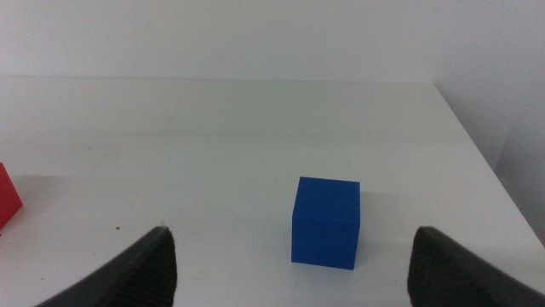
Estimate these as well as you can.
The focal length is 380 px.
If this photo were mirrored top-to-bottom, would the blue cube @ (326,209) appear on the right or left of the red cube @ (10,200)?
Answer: right
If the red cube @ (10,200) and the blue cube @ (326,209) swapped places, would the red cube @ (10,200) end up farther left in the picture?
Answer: no
